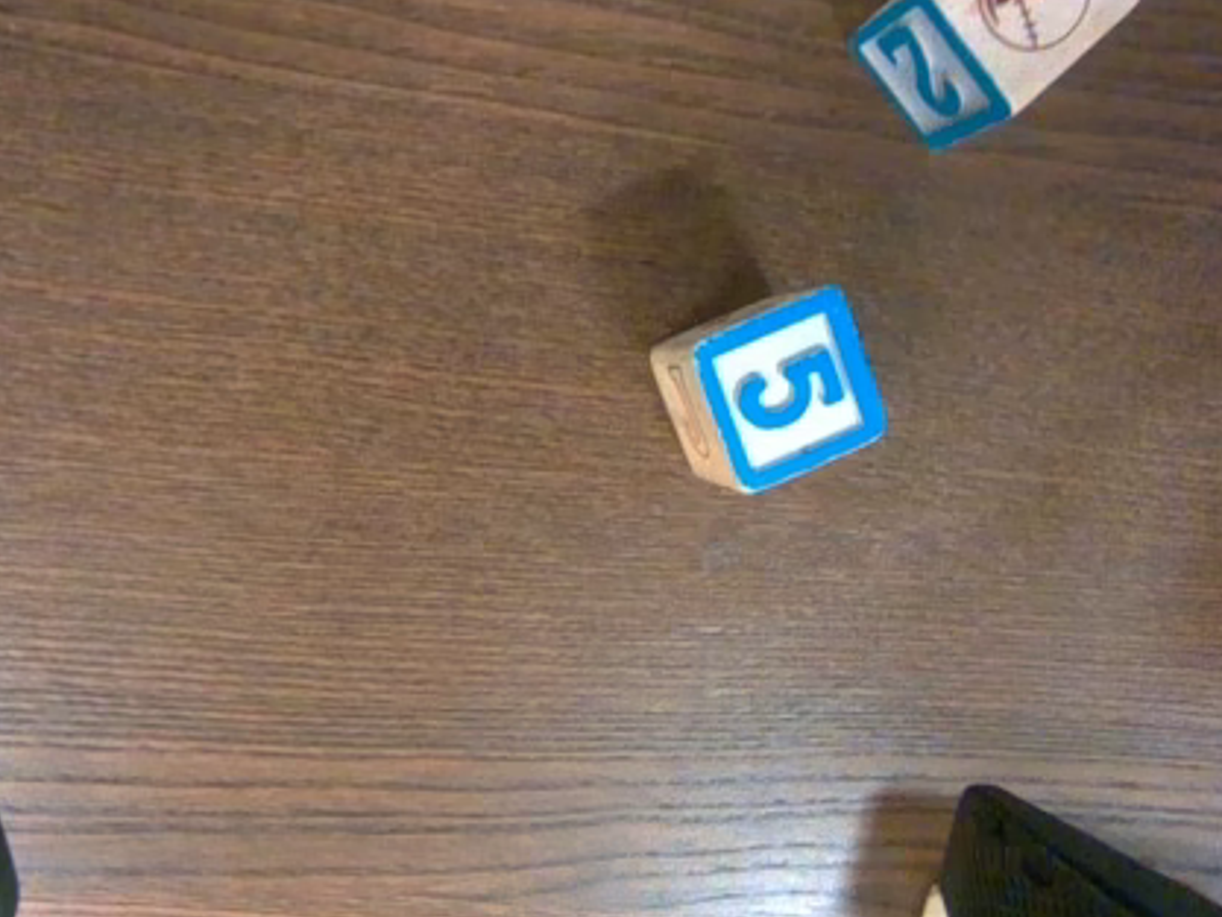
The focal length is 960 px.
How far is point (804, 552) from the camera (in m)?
0.211
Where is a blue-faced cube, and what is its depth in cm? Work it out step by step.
Pixel: (766, 376)
Edges: (740, 311), (801, 473)
Apparent span = √((801 − 740)² + (473 − 311)²) = 173 px
Real span ≈ 3.2 cm
Depth = focal length × real span ÷ apparent span = 960 × 3.2 ÷ 173 = 17.8 cm
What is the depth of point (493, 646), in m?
0.208
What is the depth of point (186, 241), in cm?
19.2
